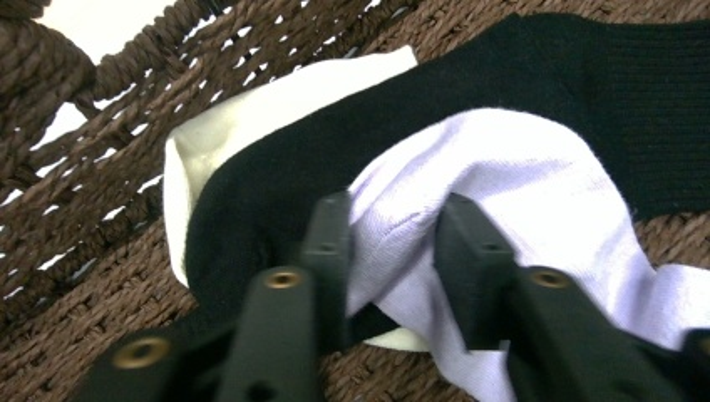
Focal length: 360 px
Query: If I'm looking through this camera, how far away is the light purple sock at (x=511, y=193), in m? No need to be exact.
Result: Around 0.09 m
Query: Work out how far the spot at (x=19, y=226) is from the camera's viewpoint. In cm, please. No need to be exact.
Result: Around 12 cm
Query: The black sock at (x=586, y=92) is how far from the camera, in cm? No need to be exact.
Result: Around 13 cm
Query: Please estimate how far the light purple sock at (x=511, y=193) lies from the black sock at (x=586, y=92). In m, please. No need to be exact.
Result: Around 0.07 m
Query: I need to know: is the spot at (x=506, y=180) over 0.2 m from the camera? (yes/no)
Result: No
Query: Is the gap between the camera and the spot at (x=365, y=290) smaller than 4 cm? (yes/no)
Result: No
